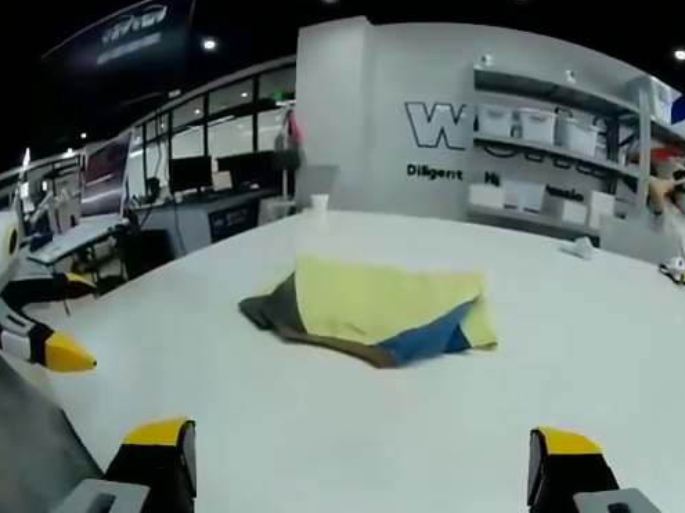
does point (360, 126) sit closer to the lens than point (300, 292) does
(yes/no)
no
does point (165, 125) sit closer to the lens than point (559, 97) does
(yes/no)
no
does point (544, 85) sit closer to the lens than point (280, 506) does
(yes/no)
no
